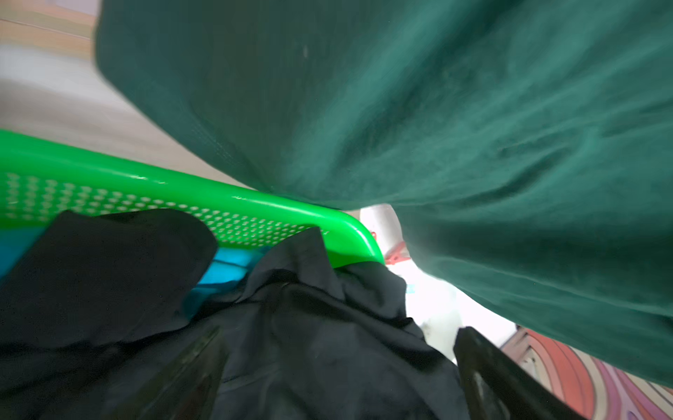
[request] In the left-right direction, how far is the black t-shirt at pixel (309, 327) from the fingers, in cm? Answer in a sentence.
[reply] Measured sideways from the fingers, the position of the black t-shirt at pixel (309, 327) is 2.1 cm to the left.
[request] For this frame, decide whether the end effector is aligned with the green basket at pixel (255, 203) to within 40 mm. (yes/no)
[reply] No.
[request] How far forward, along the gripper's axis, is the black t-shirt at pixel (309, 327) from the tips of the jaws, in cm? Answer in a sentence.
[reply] For the fingertips to be even with the black t-shirt at pixel (309, 327), the arm must advance 5.7 cm.
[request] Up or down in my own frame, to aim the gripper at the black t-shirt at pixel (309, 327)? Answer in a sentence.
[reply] In gripper coordinates, pointing straight at the black t-shirt at pixel (309, 327) requires the gripper to move down.
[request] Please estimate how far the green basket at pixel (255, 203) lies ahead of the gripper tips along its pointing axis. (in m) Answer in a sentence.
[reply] Moving straight along its axis, the tool tip reaches the level of the green basket at pixel (255, 203) after 0.101 m.
